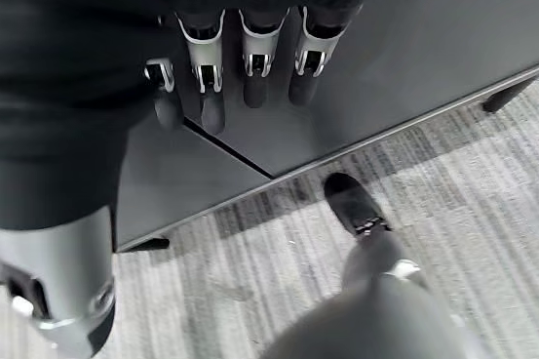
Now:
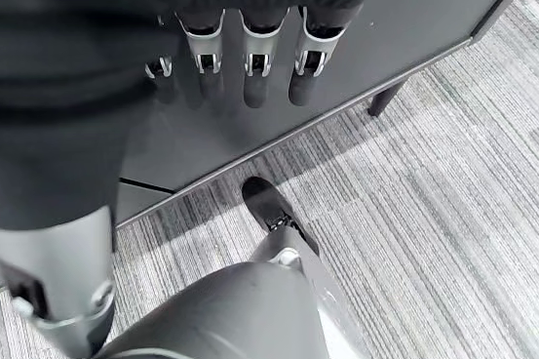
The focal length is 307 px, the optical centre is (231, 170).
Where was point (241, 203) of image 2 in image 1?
[322, 200]
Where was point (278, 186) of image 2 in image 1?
[366, 185]
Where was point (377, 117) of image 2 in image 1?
[495, 114]
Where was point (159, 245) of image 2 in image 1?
[232, 234]
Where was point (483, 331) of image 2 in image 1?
out of view
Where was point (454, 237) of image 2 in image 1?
out of view
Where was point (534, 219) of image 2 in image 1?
out of view
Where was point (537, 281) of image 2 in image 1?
out of view
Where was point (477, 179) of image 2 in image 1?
out of view
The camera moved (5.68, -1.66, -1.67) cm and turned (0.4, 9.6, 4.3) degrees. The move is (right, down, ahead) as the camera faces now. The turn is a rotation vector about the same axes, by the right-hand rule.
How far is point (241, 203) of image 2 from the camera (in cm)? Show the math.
In image 1: (322, 200)
Lens distortion: small
Corrected for the turn = (322, 200) rotated by (-0.4, -9.6, -4.3) degrees = (270, 196)
Disparity in x = 270 - 241 = 29 px
Pixels from centre = 270 - 231 = 39 px
Depth = (focal length * move right - pixels from centre * move ahead) / disparity = (307 * 5.68 - 39 * (-1.67)) / 29 = (1743.76 - (-65.13)) / 29 = 1808.89 / 29 = 62.4 cm
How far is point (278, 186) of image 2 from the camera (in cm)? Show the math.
In image 1: (366, 185)
Lens distortion: small
Corrected for the turn = (366, 185) rotated by (-0.4, -9.6, -4.3) degrees = (309, 179)
Disparity in x = 309 - 278 = 31 px
Pixels from centre = 309 - 231 = 78 px
Depth = (focal length * move right - pixels from centre * move ahead) / disparity = (307 * 5.68 - 78 * (-1.67)) / 31 = (1743.76 - (-130.26)) / 31 = 1874.02 / 31 = 60.5 cm
